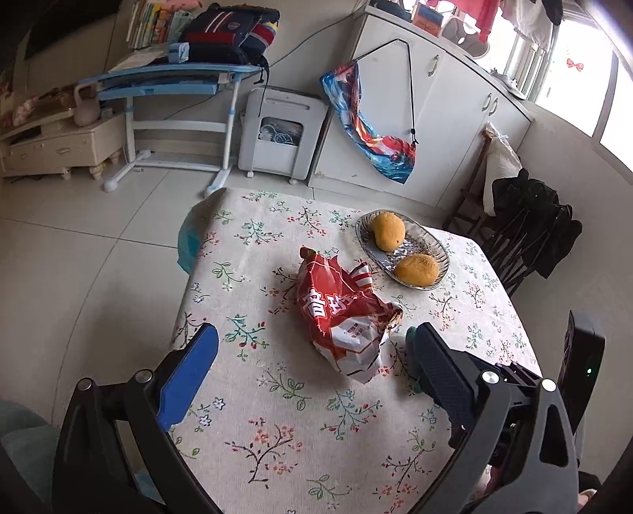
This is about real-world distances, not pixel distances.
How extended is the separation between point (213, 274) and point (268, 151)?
100.0 centimetres

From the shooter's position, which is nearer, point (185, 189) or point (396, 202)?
point (185, 189)

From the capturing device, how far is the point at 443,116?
960mm

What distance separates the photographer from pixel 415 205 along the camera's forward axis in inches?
53.89

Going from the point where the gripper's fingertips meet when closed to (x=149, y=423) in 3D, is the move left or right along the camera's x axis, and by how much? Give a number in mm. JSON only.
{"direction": "left", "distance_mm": 44}

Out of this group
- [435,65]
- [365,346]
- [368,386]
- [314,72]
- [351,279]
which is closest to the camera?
[365,346]

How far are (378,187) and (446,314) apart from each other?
1101 millimetres

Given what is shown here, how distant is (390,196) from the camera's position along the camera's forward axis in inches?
51.68

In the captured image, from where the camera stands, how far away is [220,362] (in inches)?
6.64

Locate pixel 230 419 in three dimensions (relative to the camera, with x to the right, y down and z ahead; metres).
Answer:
(-0.061, 0.117, 0.140)

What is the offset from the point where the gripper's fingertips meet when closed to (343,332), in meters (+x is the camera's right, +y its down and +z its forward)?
(0.022, 0.023, 0.051)

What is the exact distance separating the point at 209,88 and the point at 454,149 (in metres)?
1.223

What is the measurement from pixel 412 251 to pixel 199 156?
4.208 ft

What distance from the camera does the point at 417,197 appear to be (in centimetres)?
133.3

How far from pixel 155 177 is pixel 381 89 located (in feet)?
3.806

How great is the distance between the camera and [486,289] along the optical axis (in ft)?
1.104

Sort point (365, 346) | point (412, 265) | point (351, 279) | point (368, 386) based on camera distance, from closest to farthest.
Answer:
1. point (365, 346)
2. point (368, 386)
3. point (351, 279)
4. point (412, 265)

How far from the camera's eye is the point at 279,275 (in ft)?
0.816

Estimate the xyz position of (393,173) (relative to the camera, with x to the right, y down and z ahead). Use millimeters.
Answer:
(391, -416, 1131)

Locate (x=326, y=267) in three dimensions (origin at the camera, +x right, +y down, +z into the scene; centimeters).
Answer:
(1.1, 1.0, 23.9)

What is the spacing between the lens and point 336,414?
0.538 ft

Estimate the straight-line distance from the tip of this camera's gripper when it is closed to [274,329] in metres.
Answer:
0.087

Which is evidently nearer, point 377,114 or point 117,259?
point 117,259

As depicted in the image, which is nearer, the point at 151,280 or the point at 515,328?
the point at 515,328

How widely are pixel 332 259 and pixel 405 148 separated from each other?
1.042m

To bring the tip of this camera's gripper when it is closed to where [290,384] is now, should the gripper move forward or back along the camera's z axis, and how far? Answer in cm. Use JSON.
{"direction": "forward", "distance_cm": 4.3}

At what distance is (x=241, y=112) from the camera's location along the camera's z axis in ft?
3.172
